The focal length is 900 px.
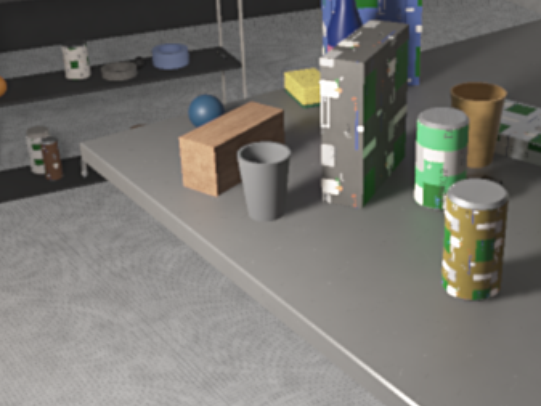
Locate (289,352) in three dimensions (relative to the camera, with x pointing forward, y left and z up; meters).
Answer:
(2.104, -0.045, -0.347)

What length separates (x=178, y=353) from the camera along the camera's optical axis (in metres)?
2.122

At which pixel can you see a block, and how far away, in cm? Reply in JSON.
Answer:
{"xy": [222, 145], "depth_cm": 120.1}

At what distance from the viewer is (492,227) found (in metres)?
0.930

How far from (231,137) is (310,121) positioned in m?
0.258

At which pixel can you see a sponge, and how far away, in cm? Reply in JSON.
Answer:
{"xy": [304, 87], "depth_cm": 147.7}

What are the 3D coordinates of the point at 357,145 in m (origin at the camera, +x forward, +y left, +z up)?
(1.134, -0.109, 0.073)

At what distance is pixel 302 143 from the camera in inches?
53.75

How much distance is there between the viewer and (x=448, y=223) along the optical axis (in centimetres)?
95.4

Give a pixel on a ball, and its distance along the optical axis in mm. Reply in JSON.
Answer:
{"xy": [204, 109], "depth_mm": 1384}

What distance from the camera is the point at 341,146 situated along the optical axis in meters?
1.146

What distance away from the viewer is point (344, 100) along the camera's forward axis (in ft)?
3.654

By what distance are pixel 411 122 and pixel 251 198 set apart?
392mm

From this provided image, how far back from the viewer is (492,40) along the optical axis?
5.819 ft

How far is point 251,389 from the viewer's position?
199.6 centimetres
